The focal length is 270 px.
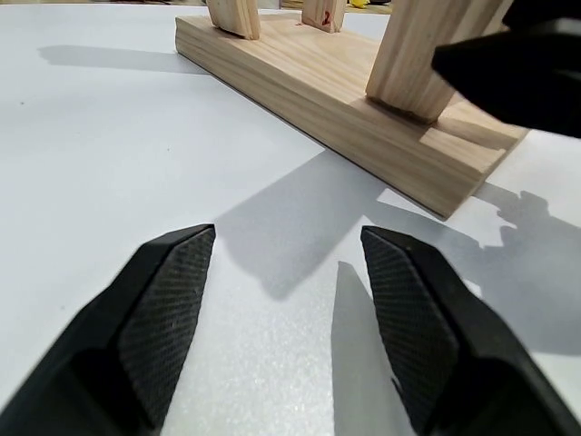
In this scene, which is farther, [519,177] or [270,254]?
[519,177]

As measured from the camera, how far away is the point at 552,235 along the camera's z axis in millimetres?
136

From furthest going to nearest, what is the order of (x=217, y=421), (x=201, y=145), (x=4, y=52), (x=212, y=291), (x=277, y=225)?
(x=4, y=52) > (x=201, y=145) > (x=277, y=225) > (x=212, y=291) > (x=217, y=421)

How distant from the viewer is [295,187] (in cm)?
13.5

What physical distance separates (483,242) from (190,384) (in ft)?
0.429

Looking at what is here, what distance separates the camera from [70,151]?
0.127 metres

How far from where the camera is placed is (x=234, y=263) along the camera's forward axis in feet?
0.326

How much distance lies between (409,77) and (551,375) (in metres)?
0.128

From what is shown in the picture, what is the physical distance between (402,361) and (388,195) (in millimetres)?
90

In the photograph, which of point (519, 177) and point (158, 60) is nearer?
point (519, 177)

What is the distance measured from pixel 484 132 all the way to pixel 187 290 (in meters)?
0.161

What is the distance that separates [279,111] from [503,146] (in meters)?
0.127

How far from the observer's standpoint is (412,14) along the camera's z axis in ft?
0.376

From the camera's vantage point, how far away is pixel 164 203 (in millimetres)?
115

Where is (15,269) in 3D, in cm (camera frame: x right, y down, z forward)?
(-8.4, 1.4, 8.4)

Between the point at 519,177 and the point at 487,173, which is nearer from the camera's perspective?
the point at 487,173

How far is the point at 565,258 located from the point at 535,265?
21 millimetres

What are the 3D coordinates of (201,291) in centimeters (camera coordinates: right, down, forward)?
(-2.8, 2.1, 8.7)

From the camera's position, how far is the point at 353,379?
7.8cm

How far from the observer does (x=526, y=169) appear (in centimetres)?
18.1

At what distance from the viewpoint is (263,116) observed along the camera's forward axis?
18.1cm

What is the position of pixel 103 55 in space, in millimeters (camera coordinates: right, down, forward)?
(-141, -129, 209)

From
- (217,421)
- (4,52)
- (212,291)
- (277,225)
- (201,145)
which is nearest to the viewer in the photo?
(217,421)
